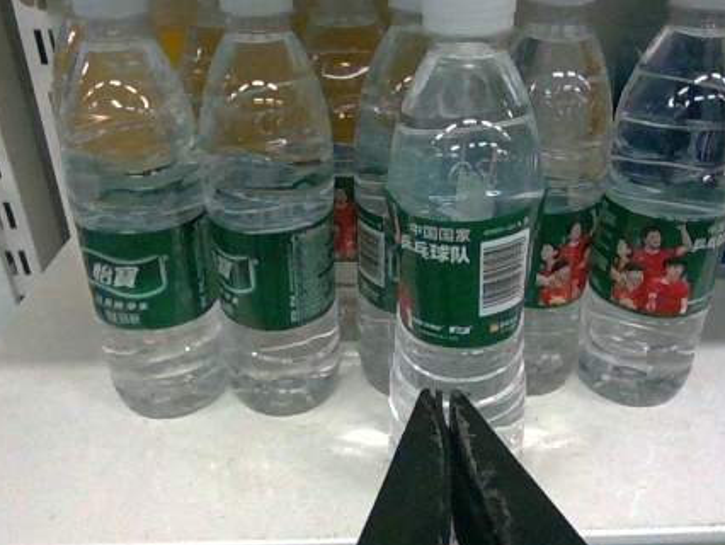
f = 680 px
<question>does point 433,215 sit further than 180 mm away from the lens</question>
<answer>Yes.</answer>
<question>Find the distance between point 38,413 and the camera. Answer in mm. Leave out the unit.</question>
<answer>377</answer>
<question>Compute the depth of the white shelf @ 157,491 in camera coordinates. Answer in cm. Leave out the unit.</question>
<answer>32.8</answer>
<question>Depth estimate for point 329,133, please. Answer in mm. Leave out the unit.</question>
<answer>312</answer>
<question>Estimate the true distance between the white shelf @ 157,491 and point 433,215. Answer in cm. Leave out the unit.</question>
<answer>19.6</answer>
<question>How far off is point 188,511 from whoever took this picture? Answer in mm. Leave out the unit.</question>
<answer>317</answer>
